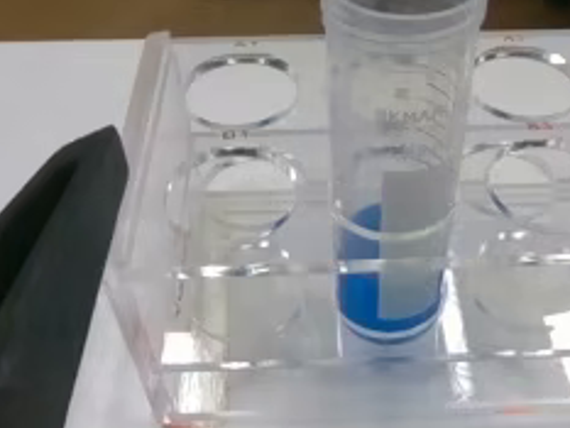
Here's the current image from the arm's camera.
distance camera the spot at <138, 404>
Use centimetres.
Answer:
Looks like 22.2 centimetres.
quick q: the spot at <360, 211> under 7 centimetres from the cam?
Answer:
No
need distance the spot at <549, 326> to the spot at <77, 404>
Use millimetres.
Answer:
Approximately 133 millimetres.
